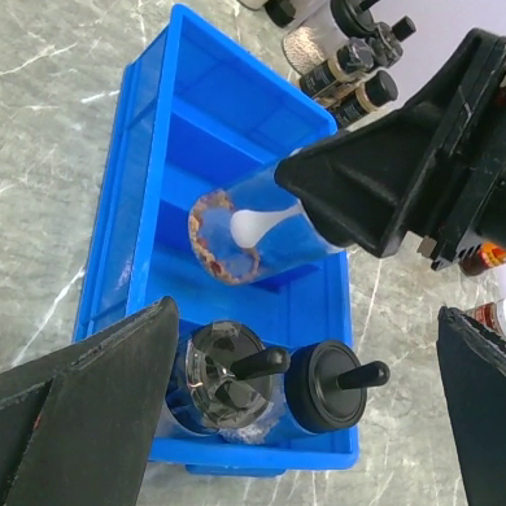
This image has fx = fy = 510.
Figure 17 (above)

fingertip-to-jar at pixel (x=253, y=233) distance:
143 millimetres.
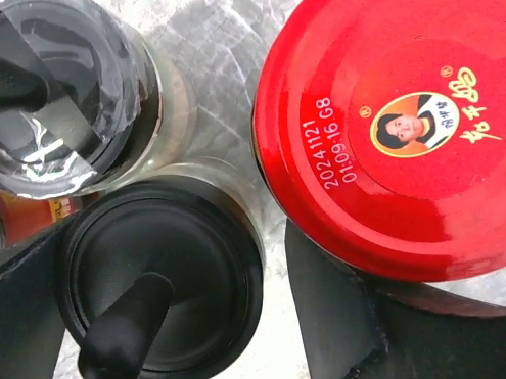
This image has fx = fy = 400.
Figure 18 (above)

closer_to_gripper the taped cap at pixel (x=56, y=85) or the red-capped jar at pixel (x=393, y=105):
The taped cap.
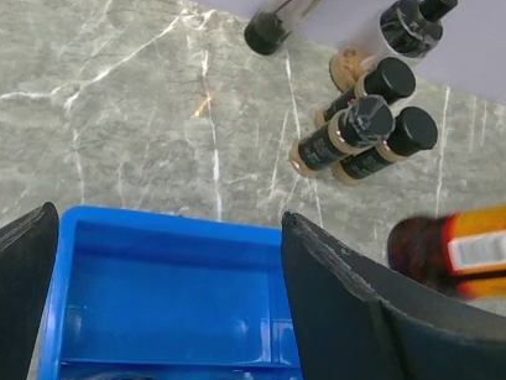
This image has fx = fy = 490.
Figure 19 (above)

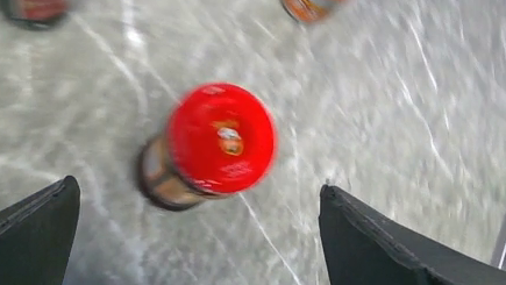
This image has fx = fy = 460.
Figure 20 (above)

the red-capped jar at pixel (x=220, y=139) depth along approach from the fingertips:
85 millimetres.
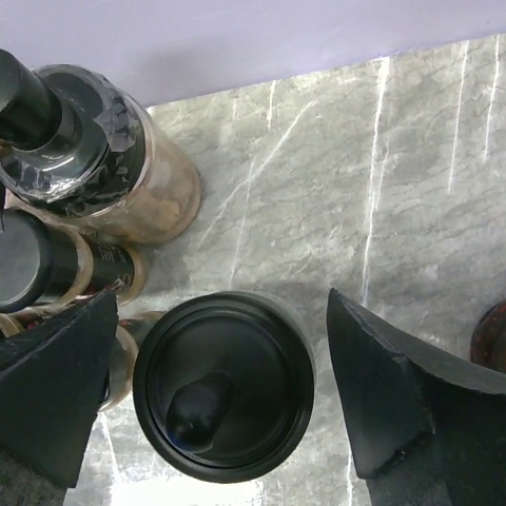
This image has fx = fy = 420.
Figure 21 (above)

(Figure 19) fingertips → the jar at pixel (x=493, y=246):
229 millimetres.
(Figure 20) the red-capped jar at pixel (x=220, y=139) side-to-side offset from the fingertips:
7 millimetres right.
